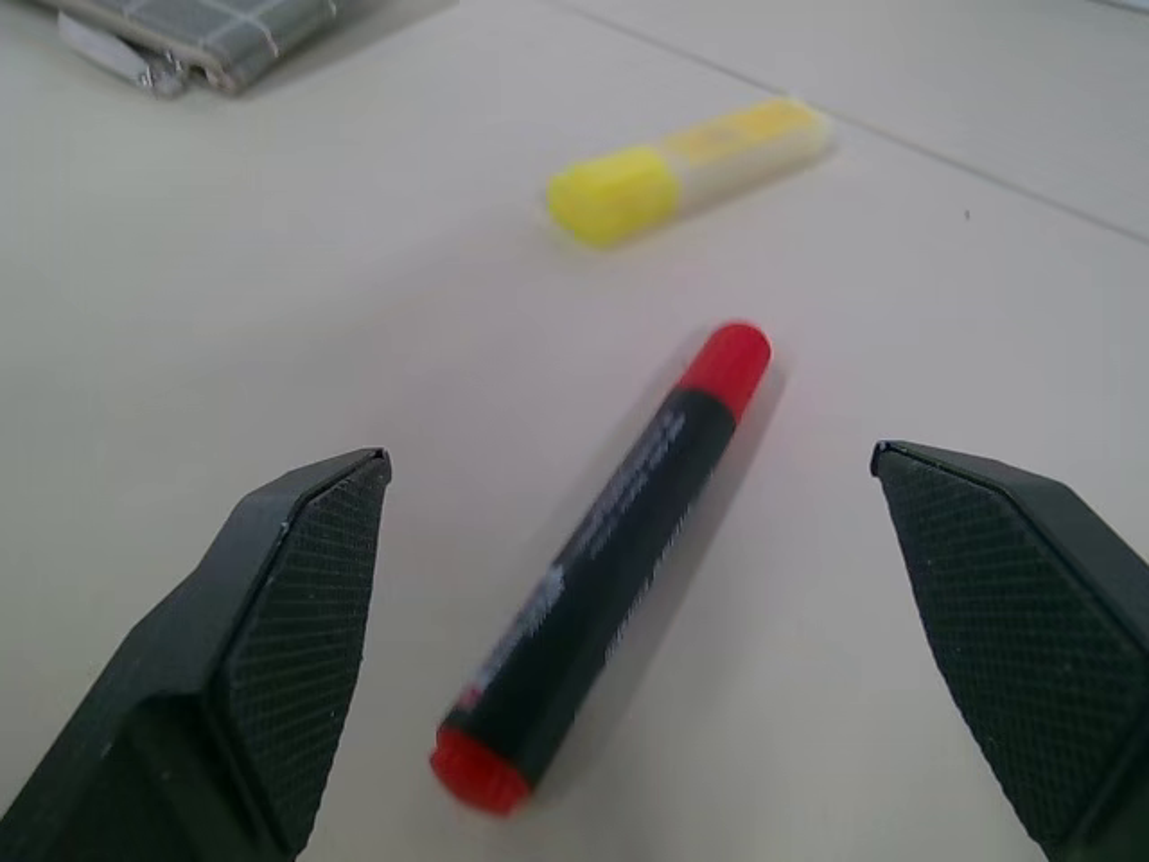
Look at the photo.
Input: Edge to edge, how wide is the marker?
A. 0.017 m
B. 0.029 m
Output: A. 0.017 m
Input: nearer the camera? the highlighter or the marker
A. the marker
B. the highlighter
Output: A. the marker
